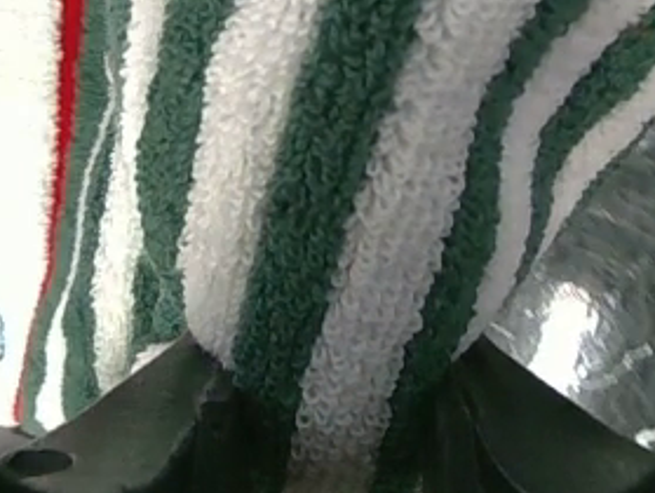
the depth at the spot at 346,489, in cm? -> 11.5 cm
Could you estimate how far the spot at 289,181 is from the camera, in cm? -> 9.8 cm
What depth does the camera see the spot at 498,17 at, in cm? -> 8.7 cm
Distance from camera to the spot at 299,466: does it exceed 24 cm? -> nope
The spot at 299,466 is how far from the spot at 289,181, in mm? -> 36 mm
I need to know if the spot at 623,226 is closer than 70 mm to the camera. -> nope
